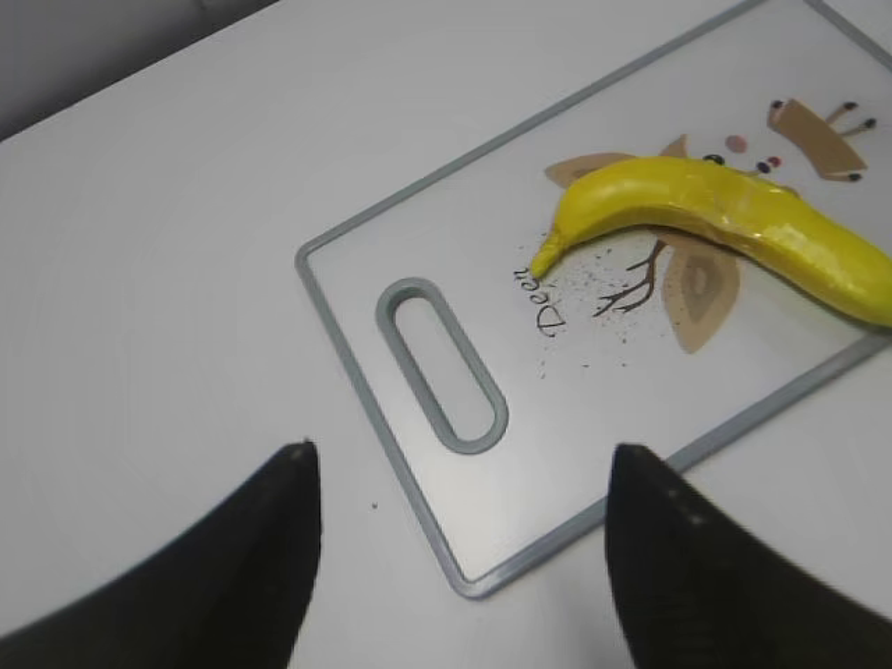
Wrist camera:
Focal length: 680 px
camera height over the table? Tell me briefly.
It's 35.2 centimeters up.

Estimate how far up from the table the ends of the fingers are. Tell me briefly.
The drop is 23.1 centimeters.

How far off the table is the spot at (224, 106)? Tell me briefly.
It's 0.0 centimeters up.

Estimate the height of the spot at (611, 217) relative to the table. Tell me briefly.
It's 2.6 centimeters up.

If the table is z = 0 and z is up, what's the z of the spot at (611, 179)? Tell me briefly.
Its height is 3.5 centimeters.

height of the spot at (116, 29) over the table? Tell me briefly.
Its height is 1.9 centimeters.

